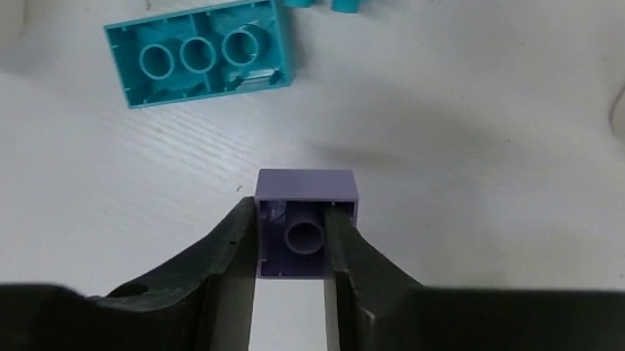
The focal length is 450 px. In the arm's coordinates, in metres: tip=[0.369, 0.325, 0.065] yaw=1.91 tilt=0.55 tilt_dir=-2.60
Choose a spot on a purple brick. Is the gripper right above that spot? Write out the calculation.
Purple brick: pixel (292, 197)
Spot straight below the gripper: (290, 209)
Offset right in the picture ≈ 0.002 m
Offset up in the picture ≈ 0.010 m
Picture right, in the arm's axes = (cos(yaw), sin(yaw)) = (cos(1.91), sin(1.91)) = (-0.333, 0.943)
Picture up, in the arm's axes = (-sin(yaw), cos(yaw)) = (-0.943, -0.333)
Move = offset right × picture right + offset up × picture up = 0.002 × (-0.333, 0.943) + 0.010 × (-0.943, -0.333) = (-0.010, -0.001) m
Goal = tip + move = (0.369, 0.325) + (-0.010, -0.001) = (0.359, 0.324) m
Length of the move = √((-0.010)² + (-0.001)²) = 0.010 m
Lined up (within 0.02 m)? 0.010 < 0.02, so yes
